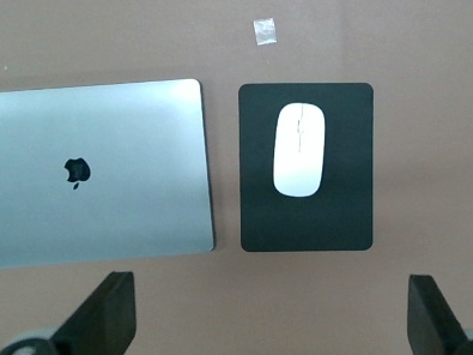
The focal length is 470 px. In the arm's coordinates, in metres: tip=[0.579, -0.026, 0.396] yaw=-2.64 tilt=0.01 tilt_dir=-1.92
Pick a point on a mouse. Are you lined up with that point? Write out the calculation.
Mouse: pixel (299, 134)
Going straight down, the gripper lands at: (290, 137)
Error right in the picture ≈ 0.011 m
Error up in the picture ≈ 0.002 m
Picture right, in the arm's axes = (cos(yaw), sin(yaw)) = (cos(-2.64), sin(-2.64)) = (-0.877, -0.481)
Picture up, in the arm's axes = (-sin(yaw), cos(yaw)) = (0.481, -0.877)
Move = error right * picture right + error up * picture up = 0.011 * (-0.877, -0.481) + 0.002 * (0.481, -0.877) = (-0.009, -0.007) m
Goal = tip + move = (0.579, -0.026) + (-0.009, -0.007) = (0.570, -0.033) m
Distance to move = sqrt((-0.009)^2 + (-0.007)^2) = 0.011 m
Lined up (within 0.02 m)? 0.011 < 0.02, so yes
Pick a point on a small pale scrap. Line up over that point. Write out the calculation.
Small pale scrap: pixel (265, 29)
Going straight down, the gripper lands at: (290, 137)
Error right in the picture ≈ -0.028 m
Error up in the picture ≈ 0.128 m
Picture right, in the arm's axes = (cos(yaw), sin(yaw)) = (cos(-2.64), sin(-2.64)) = (-0.877, -0.481)
Picture up, in the arm's axes = (-sin(yaw), cos(yaw)) = (0.481, -0.877)
Move = error right * picture right + error up * picture up = -0.028 * (-0.877, -0.481) + 0.128 * (0.481, -0.877) = (0.086, -0.099) m
Goal = tip + move = (0.579, -0.026) + (0.086, -0.099) = (0.665, -0.125) m
Distance to move = sqrt(0.086^2 + (-0.099)^2) = 0.131 m
Lined up before moving (within 0.02 m)? 0.131 >= 0.02, so no
